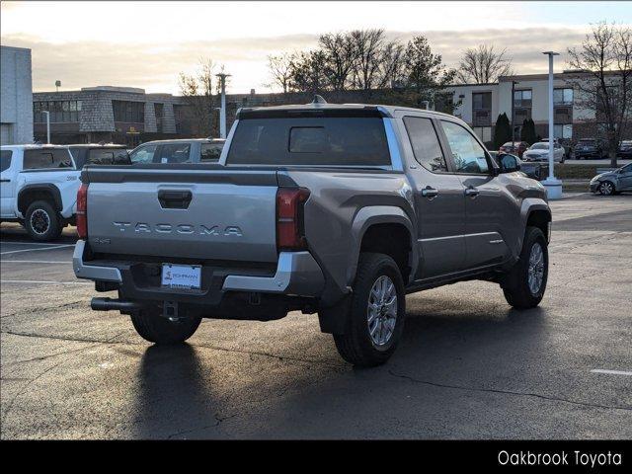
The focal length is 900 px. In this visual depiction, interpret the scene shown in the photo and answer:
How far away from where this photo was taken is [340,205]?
6496 millimetres

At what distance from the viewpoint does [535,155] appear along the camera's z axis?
2281 inches

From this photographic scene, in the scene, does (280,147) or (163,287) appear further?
(280,147)

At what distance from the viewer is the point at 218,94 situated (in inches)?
2586

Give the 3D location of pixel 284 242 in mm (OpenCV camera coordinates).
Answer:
(-210, 37, 6086)

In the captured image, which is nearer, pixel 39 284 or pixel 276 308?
pixel 276 308

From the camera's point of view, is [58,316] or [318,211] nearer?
[318,211]

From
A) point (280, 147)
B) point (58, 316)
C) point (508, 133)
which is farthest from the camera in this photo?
point (508, 133)

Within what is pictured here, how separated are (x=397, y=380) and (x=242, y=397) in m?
1.18

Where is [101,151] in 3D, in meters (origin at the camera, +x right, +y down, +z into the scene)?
(-4.60, -1.83, 19.25)

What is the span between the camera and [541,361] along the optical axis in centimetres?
713

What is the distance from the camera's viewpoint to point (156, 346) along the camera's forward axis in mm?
8109

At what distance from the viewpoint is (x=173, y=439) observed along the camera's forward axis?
546cm

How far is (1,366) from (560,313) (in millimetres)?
5436

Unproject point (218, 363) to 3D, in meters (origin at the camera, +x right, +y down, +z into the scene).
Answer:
(-0.80, 1.04, 7.36)

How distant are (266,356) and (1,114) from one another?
3580 centimetres

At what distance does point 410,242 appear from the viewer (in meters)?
7.41

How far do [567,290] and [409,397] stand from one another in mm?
5134

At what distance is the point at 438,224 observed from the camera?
25.9 ft

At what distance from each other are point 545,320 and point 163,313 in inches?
162

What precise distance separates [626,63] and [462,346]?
43.1 meters

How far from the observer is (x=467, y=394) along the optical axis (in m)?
6.26

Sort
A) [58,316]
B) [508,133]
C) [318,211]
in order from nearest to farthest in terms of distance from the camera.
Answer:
[318,211] → [58,316] → [508,133]
